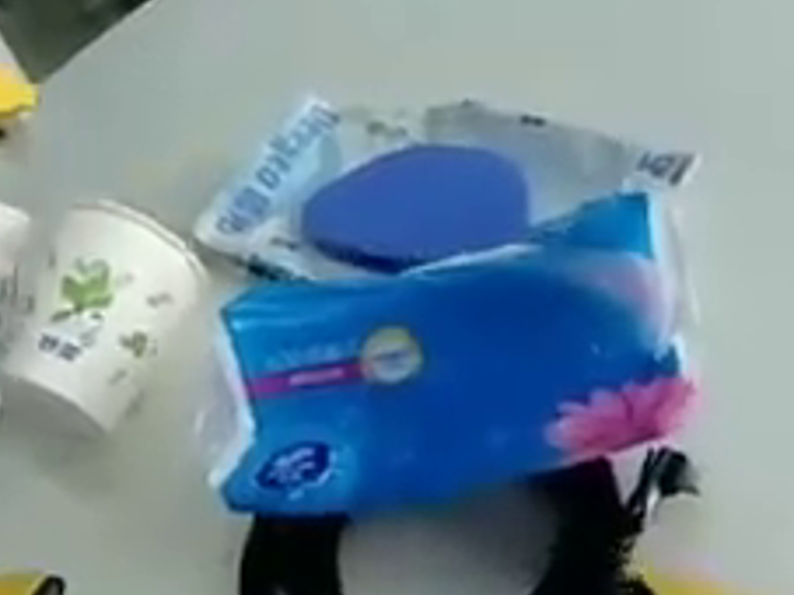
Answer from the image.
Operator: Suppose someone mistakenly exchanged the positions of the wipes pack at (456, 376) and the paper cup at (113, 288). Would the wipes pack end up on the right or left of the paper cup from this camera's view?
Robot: Left
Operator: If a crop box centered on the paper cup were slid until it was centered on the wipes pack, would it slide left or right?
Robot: Right
